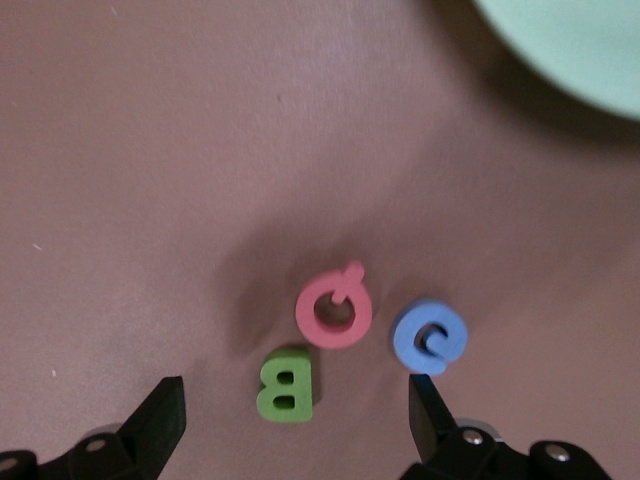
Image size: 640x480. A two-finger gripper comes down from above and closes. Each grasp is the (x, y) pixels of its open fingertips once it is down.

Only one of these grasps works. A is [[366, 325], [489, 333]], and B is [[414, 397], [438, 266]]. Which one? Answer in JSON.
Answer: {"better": "B", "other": "blocked"}

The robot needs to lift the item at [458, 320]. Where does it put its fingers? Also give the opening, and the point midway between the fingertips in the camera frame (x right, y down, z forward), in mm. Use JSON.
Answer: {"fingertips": [[376, 365], [479, 302]], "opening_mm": 54, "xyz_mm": [47, 42, 173]}

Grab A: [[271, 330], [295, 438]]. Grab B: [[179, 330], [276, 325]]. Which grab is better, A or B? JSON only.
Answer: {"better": "A", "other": "misses"}

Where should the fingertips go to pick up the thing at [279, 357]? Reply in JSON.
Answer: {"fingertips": [[236, 383], [333, 384]]}

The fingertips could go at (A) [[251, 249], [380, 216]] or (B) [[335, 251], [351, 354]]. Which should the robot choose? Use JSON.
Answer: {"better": "B", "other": "misses"}

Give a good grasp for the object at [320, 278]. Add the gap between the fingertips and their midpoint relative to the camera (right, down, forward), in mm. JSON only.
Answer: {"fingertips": [[317, 226], [346, 379]], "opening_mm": 72, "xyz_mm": [4, 28, 171]}

